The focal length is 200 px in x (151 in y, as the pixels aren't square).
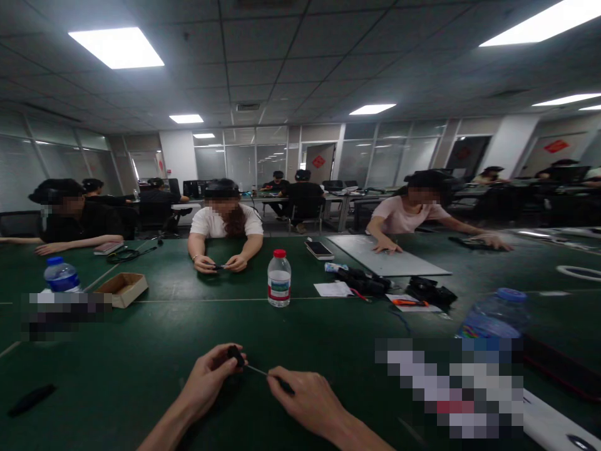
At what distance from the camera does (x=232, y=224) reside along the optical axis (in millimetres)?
1113

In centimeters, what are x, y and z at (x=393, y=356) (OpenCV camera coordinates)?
(17.5, 35.2, 49.0)

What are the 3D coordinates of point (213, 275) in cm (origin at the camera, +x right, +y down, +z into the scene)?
(-33.6, 26.8, 73.2)

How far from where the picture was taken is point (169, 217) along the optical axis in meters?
2.715

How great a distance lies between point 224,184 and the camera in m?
0.954

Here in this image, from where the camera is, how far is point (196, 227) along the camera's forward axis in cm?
105.0

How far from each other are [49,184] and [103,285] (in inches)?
38.48

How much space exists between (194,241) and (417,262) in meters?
1.016

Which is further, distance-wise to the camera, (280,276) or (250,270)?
(250,270)

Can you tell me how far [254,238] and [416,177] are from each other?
118.5 cm

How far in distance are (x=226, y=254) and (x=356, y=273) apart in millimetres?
550

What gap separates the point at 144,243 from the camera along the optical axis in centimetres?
95.4

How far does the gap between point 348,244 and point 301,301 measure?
62.5cm

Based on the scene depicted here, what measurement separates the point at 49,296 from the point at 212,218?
80.2 centimetres

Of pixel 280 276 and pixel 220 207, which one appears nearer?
pixel 280 276

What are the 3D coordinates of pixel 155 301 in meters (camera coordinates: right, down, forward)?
(-0.450, 0.329, 0.537)

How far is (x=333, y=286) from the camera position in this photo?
75.0cm

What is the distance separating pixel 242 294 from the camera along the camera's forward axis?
654 millimetres

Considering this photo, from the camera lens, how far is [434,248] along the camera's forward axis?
1263 millimetres

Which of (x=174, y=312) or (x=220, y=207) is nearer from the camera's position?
(x=174, y=312)

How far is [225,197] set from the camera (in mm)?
1038

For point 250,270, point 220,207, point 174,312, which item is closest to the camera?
point 174,312

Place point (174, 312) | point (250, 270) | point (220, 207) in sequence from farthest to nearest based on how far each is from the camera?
1. point (220, 207)
2. point (250, 270)
3. point (174, 312)
